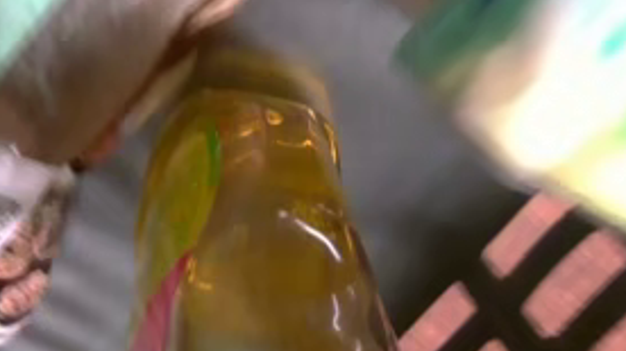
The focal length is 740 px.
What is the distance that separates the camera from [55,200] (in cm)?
17.1

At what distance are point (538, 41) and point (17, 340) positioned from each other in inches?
7.25

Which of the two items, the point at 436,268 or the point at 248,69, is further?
the point at 436,268

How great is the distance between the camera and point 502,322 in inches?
7.18

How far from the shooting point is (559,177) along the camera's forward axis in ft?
0.281

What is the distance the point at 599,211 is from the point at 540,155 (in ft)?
0.038

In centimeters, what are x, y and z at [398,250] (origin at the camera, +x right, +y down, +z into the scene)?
(2.4, 2.1, 21.2)

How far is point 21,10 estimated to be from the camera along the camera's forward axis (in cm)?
12.3

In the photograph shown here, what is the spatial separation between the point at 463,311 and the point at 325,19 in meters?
0.083

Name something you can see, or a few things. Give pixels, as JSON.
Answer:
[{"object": "yellowish bottle", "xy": [271, 320]}]

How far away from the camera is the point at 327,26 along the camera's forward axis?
0.183 meters

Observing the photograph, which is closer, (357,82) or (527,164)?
(527,164)

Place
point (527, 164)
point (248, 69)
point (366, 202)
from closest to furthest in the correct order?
point (527, 164) → point (248, 69) → point (366, 202)

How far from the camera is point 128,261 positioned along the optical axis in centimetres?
20.5

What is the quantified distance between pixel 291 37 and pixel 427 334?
8.7 centimetres

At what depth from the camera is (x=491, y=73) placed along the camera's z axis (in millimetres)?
81

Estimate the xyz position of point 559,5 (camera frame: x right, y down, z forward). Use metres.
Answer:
(0.025, -0.018, 0.077)

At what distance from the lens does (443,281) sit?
0.672 ft
